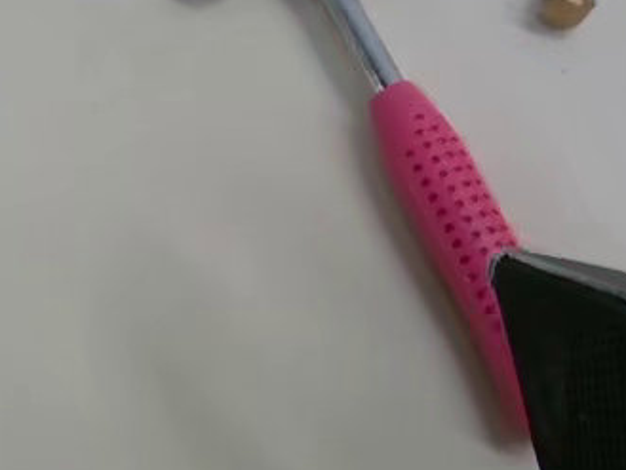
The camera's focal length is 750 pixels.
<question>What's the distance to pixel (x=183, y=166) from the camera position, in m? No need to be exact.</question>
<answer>The depth is 0.23 metres.</answer>
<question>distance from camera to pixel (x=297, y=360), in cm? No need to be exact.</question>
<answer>The depth is 20 centimetres.</answer>
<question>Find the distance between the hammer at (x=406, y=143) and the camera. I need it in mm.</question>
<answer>The depth is 227 millimetres.</answer>
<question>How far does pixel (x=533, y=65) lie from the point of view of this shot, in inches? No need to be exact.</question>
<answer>10 inches or so.</answer>
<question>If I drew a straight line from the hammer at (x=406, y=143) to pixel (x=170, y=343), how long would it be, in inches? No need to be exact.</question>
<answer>I get 4 inches.</answer>
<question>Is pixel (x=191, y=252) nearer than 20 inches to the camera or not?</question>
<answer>Yes</answer>
